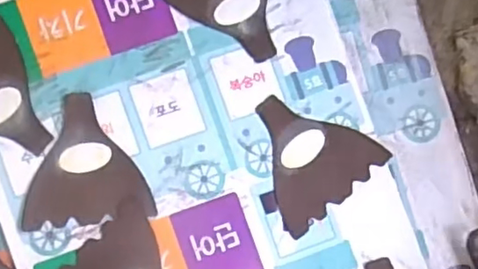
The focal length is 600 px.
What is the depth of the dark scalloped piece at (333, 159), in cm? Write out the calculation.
Edges: (285, 230), (381, 145)
True span ≈ 12.8 cm
Span in the image = sqrt((381 - 285)^2 + (230 - 145)^2) = 128 px
Distance = focal length * true span / span in the image = 600 * 12.8 / 128 = 60.0 cm
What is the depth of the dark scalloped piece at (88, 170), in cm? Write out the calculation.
Edges: (86, 93), (86, 226)
True span ≈ 12.9 cm
Span in the image = 226 - 93 = 133 px
Distance = focal length * true span / span in the image = 600 * 12.9 / 133 = 58.2 cm
